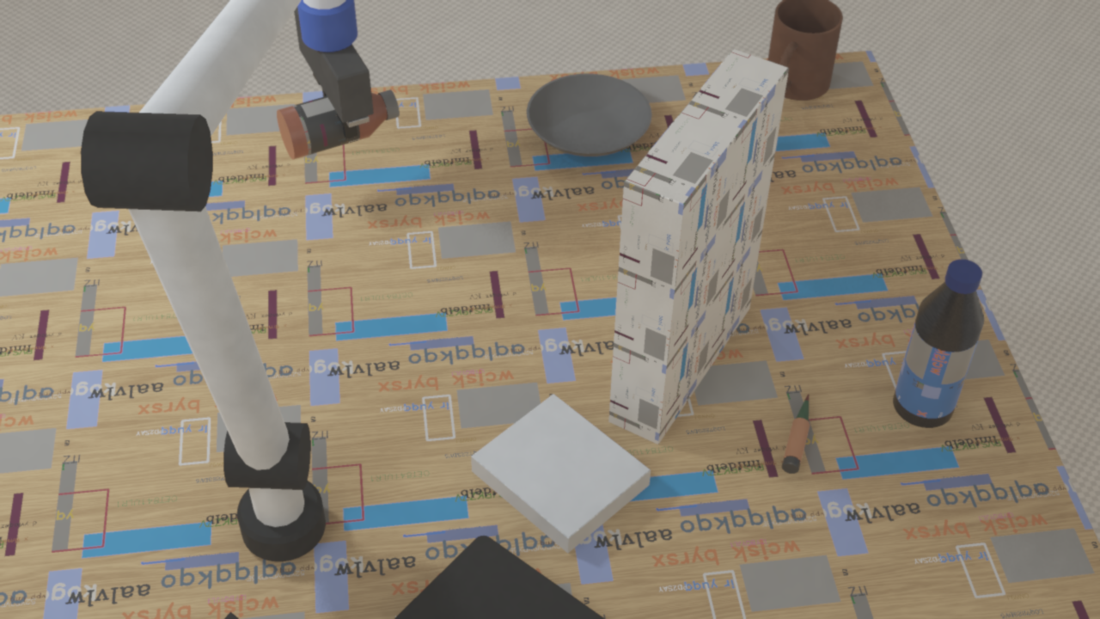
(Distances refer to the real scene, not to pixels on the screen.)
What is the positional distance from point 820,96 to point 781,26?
0.11 meters

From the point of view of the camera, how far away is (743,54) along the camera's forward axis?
1.26m

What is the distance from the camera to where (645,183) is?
1.15 m

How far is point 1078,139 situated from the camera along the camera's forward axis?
2.75 meters

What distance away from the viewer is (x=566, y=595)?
48.51 inches

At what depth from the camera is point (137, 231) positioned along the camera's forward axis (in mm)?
1547

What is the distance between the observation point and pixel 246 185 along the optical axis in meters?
1.60

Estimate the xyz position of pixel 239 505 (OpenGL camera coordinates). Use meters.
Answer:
(-0.273, -0.172, -1.266)

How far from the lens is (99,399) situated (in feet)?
4.56

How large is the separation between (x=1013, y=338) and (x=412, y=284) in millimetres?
1289

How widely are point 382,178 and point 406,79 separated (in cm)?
128.9

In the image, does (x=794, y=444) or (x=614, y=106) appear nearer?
(x=794, y=444)

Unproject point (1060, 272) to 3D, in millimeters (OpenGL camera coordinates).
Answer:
(888, 65, -2510)

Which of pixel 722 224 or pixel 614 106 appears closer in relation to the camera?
pixel 722 224

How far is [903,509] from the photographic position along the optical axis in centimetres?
131.1

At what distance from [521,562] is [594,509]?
0.08 m

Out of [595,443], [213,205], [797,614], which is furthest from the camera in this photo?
[213,205]

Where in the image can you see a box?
[693, 242]
